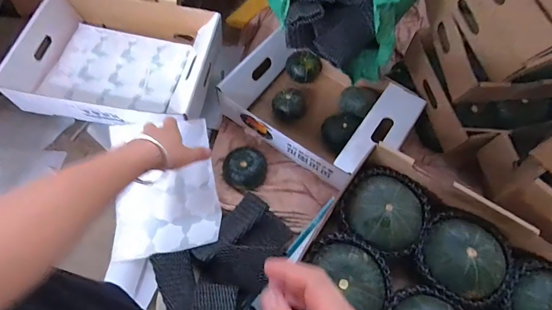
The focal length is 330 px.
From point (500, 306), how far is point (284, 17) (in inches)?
22.37

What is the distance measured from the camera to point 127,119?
0.616m

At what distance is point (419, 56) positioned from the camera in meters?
0.709

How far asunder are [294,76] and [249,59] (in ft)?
0.383

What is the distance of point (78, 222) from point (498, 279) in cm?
49.2

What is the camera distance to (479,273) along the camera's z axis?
0.409 m

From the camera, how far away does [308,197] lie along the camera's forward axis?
2.209ft

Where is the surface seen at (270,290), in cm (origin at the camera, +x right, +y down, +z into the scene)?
(-0.4, 10.6, 25.6)

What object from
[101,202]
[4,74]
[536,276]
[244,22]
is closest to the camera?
[101,202]

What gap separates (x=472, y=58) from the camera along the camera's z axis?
600 mm

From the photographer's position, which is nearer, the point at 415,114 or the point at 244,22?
the point at 415,114

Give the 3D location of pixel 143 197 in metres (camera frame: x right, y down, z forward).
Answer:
(-0.261, 0.084, 0.638)

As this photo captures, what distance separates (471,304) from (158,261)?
477mm

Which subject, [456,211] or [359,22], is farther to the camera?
[359,22]

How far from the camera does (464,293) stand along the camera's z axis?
41.1cm

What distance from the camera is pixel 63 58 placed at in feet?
2.323

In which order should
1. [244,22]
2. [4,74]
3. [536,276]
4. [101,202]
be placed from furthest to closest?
[244,22] > [4,74] > [536,276] > [101,202]

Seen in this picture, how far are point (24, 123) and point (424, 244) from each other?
862mm

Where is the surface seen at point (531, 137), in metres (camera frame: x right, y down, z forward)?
(0.441, -0.030, 0.565)

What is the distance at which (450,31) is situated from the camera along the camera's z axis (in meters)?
0.625

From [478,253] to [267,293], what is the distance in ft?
1.013

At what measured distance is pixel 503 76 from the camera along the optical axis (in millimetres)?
552

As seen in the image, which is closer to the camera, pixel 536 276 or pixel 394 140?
pixel 536 276
